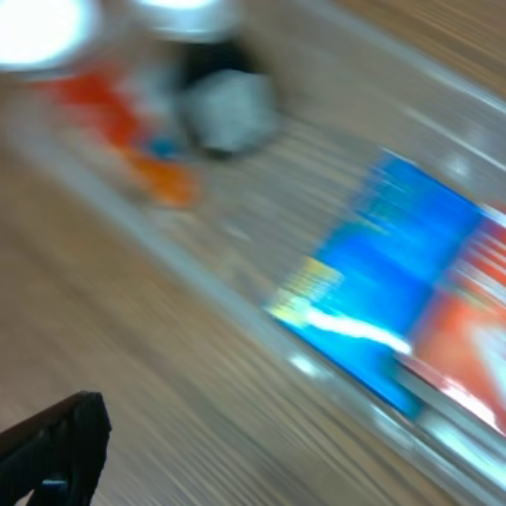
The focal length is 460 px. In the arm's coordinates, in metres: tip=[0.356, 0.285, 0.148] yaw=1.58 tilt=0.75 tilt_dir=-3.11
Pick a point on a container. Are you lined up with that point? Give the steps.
Container: pixel (370, 97)
Going straight down, the gripper lands at: (323, 407)
Offset right in the picture ≈ 0.030 m
Offset up in the picture ≈ 0.197 m
Picture right, in the arm's axes = (cos(yaw), sin(yaw)) = (cos(1.58), sin(1.58)) = (-0.009, 1.000)
Picture up, in the arm's axes = (-sin(yaw), cos(yaw)) = (-1.000, -0.009)
Move = offset right × picture right + offset up × picture up = 0.030 × (-0.009, 1.000) + 0.197 × (-1.000, -0.009) = (-0.197, 0.028) m
New position = tip + move = (0.356, 0.285) + (-0.197, 0.028) = (0.159, 0.313) m
Length of the move = √((-0.197)² + 0.028²) = 0.199 m
Lined up (within 0.02 m)? 0.199 ≥ 0.02, so no
